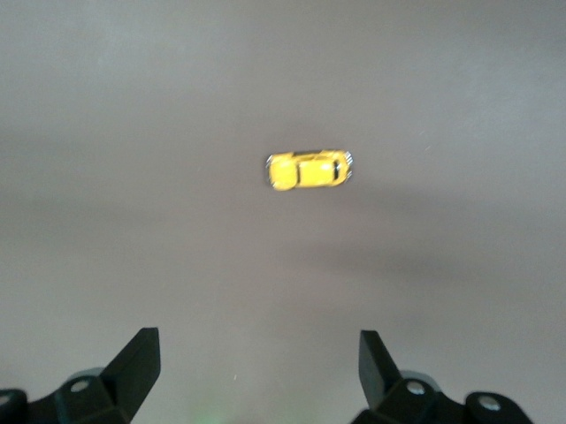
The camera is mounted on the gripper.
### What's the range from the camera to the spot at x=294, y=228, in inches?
19.6 in

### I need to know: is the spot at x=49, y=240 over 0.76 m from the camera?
nope

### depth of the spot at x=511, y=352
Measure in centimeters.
55.9 cm

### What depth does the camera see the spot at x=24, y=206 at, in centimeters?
48.3 cm

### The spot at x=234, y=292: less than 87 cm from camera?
yep

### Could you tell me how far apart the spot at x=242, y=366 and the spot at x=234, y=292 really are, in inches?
5.5 in

